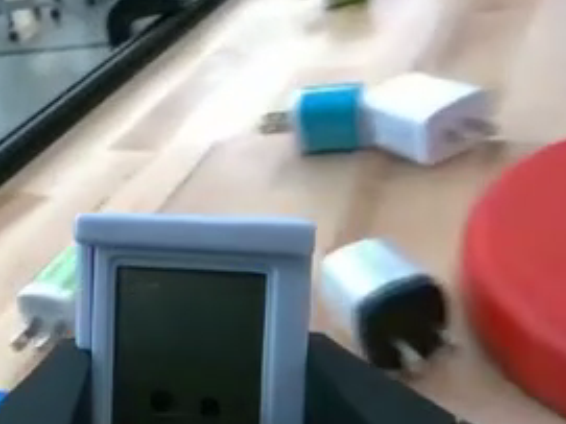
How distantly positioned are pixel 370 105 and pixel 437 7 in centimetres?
20.1

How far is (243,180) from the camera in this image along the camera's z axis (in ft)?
1.172

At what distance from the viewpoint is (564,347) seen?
0.202m

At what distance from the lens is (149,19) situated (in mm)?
594

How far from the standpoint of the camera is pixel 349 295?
0.743 feet

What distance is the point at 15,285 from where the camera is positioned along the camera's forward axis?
31.2 cm

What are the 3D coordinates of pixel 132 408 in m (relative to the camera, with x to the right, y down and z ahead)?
(-0.021, 0.028, 0.092)

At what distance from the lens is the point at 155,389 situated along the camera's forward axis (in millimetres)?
92

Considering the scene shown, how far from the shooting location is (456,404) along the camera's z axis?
0.217 metres

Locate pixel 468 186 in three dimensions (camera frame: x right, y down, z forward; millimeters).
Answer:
(77, -10, 315)

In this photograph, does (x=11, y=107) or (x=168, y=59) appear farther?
(x=11, y=107)

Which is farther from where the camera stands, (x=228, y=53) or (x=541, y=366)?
(x=228, y=53)

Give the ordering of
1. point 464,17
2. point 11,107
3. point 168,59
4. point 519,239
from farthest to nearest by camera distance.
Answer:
point 11,107, point 168,59, point 464,17, point 519,239

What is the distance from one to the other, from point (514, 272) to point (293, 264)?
0.479 ft

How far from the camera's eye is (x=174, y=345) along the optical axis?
0.093 m

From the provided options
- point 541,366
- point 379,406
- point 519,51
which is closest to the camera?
point 379,406

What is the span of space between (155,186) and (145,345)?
0.282 meters

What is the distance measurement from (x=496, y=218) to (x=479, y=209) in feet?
0.033

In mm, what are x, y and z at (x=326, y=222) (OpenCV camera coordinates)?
(18, 5, 312)

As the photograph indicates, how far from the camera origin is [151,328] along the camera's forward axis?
93mm

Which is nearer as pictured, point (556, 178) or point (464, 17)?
point (556, 178)

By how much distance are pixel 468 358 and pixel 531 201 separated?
5.8cm

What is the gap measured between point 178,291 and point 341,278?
0.472 ft
